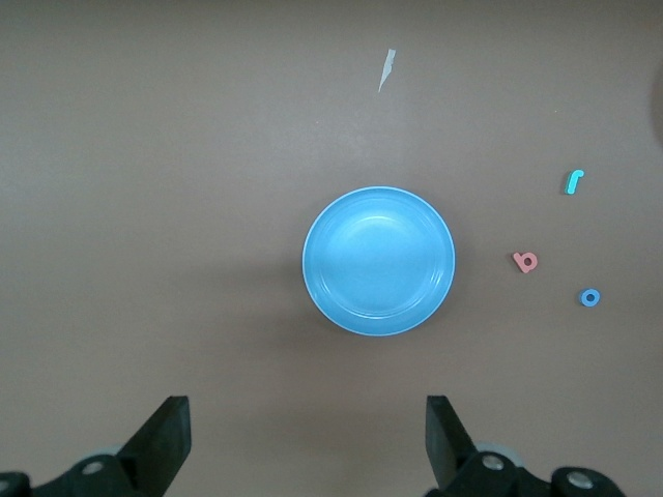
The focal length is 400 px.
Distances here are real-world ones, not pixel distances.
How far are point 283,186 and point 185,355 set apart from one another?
277 millimetres

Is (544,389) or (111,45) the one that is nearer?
(111,45)

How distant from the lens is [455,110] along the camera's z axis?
516 mm

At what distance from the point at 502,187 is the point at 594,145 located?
0.129m

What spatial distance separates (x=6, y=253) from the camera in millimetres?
548

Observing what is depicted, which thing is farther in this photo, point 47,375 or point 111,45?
point 47,375

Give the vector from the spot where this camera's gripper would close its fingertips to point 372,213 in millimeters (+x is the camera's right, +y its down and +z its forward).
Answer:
(60, -114, 366)

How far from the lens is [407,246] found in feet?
1.760

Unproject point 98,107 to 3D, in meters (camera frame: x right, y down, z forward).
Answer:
(-0.307, -0.190, 0.518)

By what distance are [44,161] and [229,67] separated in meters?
0.278

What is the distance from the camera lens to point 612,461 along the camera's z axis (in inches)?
23.24

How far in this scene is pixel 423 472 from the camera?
59.4 centimetres

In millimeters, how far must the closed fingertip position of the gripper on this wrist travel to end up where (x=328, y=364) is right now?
417

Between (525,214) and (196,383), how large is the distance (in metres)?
0.516

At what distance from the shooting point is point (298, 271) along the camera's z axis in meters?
0.550

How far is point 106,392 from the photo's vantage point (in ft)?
1.897

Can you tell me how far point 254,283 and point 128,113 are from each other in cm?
27.6

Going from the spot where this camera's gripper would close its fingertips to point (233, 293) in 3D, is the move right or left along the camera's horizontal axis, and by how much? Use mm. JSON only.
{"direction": "left", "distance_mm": 129}

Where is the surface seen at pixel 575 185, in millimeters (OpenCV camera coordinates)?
(314, -88, 520)

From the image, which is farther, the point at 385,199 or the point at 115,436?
the point at 115,436

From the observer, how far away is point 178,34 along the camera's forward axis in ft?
1.654

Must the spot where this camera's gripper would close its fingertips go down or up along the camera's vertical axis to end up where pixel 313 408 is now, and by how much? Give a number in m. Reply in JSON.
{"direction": "down", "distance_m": 0.163}

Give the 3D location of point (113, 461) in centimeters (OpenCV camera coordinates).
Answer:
(-5.9, 5.6, 10.7)

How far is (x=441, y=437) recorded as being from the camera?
0.414 ft

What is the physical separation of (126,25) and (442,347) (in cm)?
59.5
